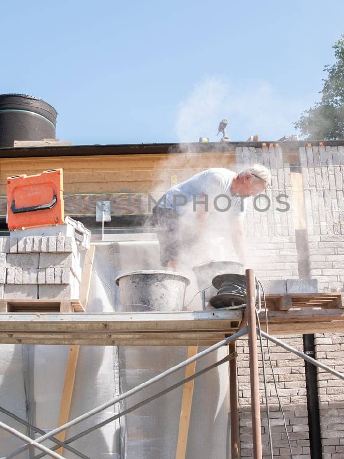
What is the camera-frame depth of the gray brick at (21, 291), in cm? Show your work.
Edges: (4, 291), (38, 291)
Actual span parallel to the image plane: about 28.6 cm
Span in pixels = 38 - 4 = 34 px
Focal length: about 640 px
Distance = focal length * actual span / span in pixels = 640 * 28.6 / 34 = 538.4 cm
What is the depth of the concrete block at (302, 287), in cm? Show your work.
Edges: (285, 286), (318, 286)
Actual span parallel to the image plane: about 23.9 cm
Span in pixels = 318 - 285 = 33 px
Distance = focal length * actual span / span in pixels = 640 * 23.9 / 33 = 463.5 cm
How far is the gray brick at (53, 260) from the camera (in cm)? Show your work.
Edges: (38, 260), (73, 260)
Actual span parallel to the image plane: about 30.0 cm
Span in pixels = 73 - 38 = 35 px
Distance = focal length * actual span / span in pixels = 640 * 30.0 / 35 = 548.6 cm
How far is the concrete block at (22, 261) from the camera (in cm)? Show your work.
Edges: (6, 260), (39, 260)
Actual span parallel to the image plane: about 28.6 cm
Span in pixels = 39 - 6 = 33 px
Distance = focal length * actual span / span in pixels = 640 * 28.6 / 33 = 554.7 cm
